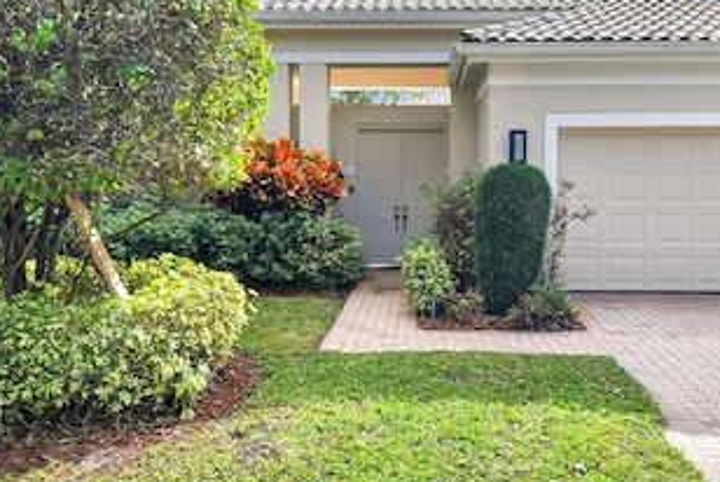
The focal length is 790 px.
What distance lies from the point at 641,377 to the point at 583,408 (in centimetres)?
126

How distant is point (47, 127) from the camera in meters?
5.58

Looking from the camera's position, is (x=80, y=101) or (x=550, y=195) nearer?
(x=80, y=101)

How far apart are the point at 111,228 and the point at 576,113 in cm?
736

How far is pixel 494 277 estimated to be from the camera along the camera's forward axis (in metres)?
9.22

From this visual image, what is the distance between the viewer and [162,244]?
11.7 m

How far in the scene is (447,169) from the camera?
13838 millimetres

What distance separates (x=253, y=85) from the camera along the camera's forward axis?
6.64 m

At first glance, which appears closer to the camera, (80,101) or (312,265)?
(80,101)

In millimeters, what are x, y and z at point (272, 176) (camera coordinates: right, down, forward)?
(-1263, -950, 11678)

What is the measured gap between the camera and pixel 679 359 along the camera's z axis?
24.0 ft

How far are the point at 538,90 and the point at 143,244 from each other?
6.06 m

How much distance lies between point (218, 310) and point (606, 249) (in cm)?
631

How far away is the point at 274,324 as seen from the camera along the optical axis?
29.5 ft

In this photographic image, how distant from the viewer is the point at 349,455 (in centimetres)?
479

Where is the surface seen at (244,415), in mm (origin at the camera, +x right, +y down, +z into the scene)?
(-807, 1234, 5681)

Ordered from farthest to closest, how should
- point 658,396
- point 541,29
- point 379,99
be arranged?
point 379,99 → point 541,29 → point 658,396

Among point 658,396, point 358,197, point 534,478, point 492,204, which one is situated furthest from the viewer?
point 358,197

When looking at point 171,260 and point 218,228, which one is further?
point 218,228

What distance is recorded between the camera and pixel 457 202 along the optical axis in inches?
399

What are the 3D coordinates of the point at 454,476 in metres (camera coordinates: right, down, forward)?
(0.55, 1.33, 4.46)

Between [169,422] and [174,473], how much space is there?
3.33 ft

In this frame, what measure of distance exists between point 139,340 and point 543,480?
284cm
